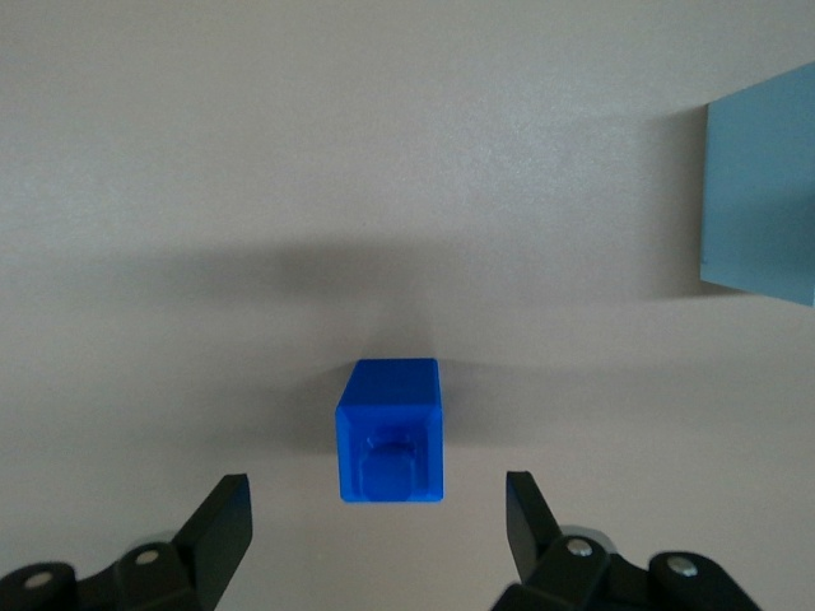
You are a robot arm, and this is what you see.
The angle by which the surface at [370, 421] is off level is 8°.
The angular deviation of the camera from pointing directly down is 11°.
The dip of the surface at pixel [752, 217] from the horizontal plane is 89°.
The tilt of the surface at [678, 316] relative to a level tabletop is 0°.
